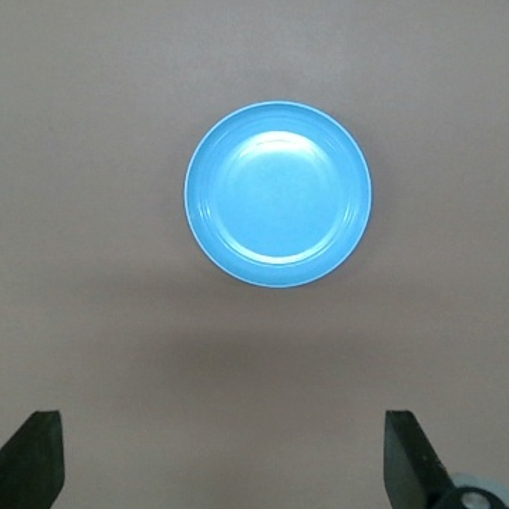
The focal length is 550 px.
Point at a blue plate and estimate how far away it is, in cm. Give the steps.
Position in the image: (278, 181)
Edges: (185, 194), (370, 194)
Span in the image = 370 - 185 = 185 px
Real span: about 19.5 cm
Depth = focal length * real span / span in the image = 550 * 19.5 / 185 = 58.0 cm
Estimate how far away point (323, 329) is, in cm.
61.2
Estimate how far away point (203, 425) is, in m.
0.626
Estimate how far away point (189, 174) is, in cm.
57.3
